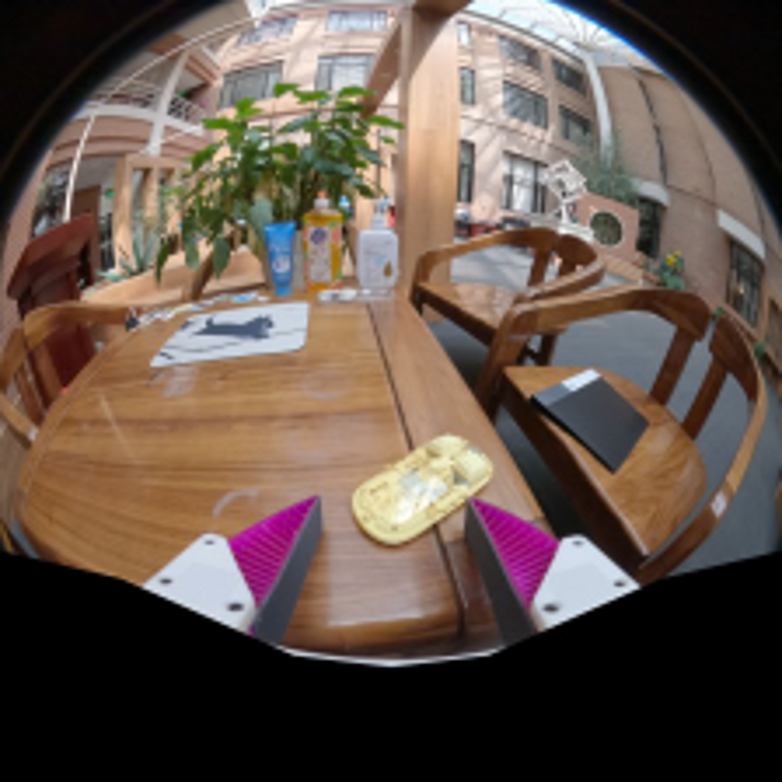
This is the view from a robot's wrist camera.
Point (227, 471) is 0.0 cm above the tabletop.
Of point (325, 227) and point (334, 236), point (334, 236) is lower.
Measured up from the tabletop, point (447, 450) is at 2.1 cm.
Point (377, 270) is 4.5 cm above the tabletop.
